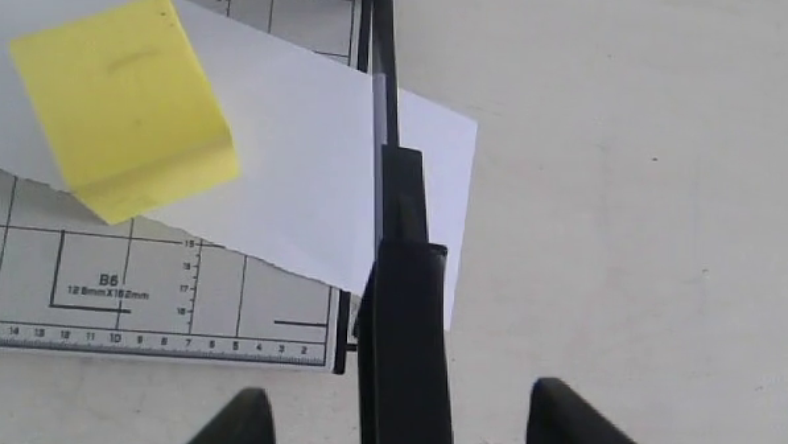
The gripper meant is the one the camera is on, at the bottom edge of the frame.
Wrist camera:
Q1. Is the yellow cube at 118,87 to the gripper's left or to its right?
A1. I'm going with left.

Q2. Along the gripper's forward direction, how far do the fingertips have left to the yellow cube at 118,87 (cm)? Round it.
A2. Close to 15 cm.

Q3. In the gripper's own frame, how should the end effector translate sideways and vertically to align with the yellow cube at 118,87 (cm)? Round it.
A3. It's 10 cm to the left and 5 cm up in the gripper's frame.

